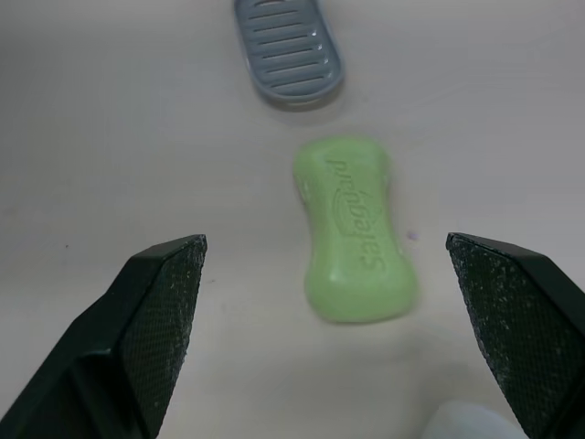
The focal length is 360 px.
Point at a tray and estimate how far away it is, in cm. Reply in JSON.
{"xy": [288, 50], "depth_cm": 21.7}
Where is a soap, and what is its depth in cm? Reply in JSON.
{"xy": [353, 229], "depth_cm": 16.2}
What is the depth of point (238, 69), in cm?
21.4
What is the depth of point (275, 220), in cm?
17.1
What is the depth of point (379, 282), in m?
0.152
